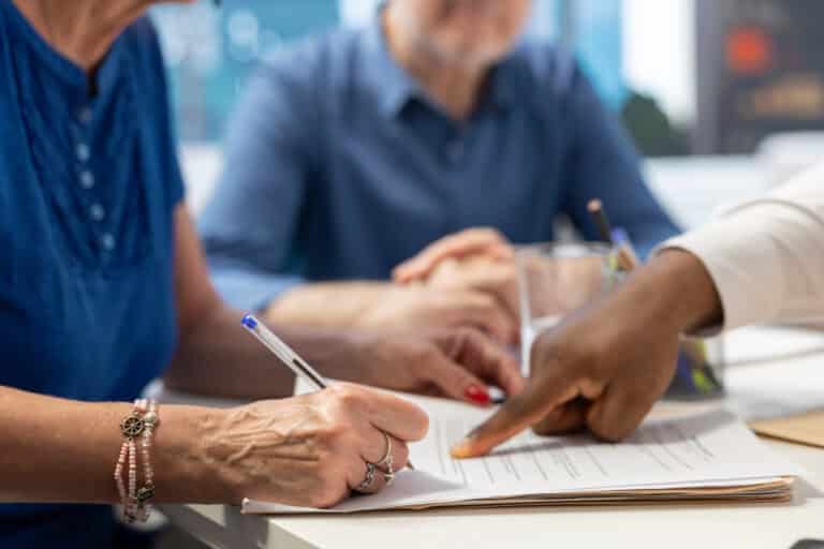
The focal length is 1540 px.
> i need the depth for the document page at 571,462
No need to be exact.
approx. 79 cm
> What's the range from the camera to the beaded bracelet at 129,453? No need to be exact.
approx. 75 cm
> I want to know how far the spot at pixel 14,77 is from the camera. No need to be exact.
approx. 90 cm
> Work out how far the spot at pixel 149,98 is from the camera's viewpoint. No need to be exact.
approx. 107 cm
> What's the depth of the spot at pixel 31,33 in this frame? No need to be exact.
approx. 91 cm
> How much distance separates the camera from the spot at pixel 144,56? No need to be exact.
approx. 107 cm
